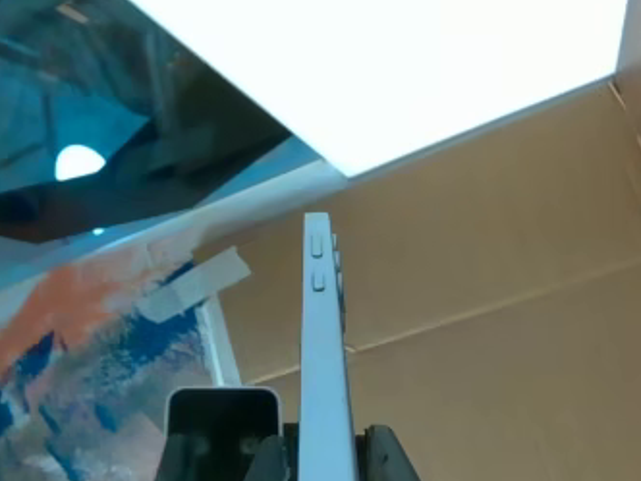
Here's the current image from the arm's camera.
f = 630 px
Query: Compute the depth of the point at (x=524, y=122) in camera coordinates. Answer in inches.
Result: 29.9 inches
Query: Which is the far one, the point at (x=209, y=24) or the point at (x=203, y=172)?
Result: the point at (x=203, y=172)
Query: Say which is nearer to the lens: the point at (x=78, y=118) or the point at (x=114, y=188).
Result: the point at (x=78, y=118)
Query: Could you check if the point at (x=155, y=435) is closer to the camera than 76 inches? True or false?
Result: true
Query: How far is the point at (x=122, y=219) from where the picture was taken (inches)?
Result: 35.8 inches
Query: The point at (x=78, y=118) to the point at (x=524, y=122), how far (inches)?
Result: 20.1 inches
